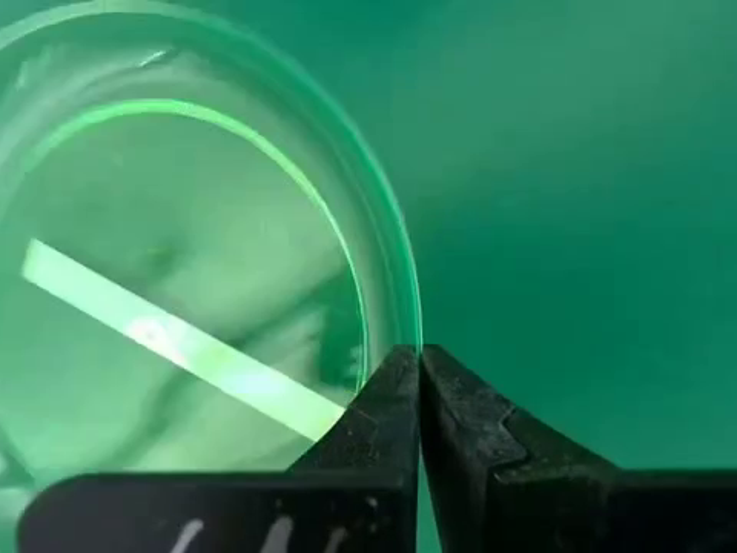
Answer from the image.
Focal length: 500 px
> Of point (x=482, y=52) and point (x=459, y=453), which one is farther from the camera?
point (x=482, y=52)
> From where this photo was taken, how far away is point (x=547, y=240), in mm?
116
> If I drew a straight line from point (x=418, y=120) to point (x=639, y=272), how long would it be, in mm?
63
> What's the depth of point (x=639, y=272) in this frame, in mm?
114
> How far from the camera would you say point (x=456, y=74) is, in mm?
116
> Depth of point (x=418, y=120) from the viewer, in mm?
118
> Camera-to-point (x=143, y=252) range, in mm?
129
